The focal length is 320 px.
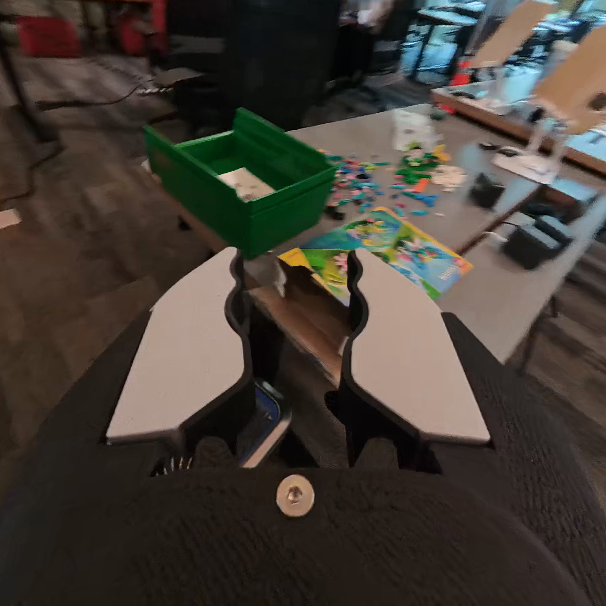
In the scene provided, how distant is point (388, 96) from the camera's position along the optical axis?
3.709m

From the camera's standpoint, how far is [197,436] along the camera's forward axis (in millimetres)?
67

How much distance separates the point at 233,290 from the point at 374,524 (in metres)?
0.070

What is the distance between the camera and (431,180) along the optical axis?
83.3cm

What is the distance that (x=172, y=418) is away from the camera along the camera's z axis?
0.067 m

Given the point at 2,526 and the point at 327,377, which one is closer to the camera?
the point at 2,526

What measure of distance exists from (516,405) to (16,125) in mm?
2954

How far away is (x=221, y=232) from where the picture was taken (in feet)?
1.771

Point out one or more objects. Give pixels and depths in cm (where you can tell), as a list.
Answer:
- table [497, 286]: 60.1 cm
- green bin [242, 186]
- instruction booklet [384, 249]

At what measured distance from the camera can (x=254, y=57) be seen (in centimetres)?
119.0

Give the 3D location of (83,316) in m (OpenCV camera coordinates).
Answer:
(-0.823, 0.042, 1.211)

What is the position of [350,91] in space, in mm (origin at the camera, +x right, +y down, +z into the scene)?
(552, -2470, 3530)

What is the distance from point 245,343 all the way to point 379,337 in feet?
0.115

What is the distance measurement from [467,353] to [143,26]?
7.770 feet

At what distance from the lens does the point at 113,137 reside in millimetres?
2073

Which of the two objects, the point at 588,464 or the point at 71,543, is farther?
the point at 588,464

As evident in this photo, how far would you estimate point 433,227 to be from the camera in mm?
692

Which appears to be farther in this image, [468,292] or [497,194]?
[497,194]
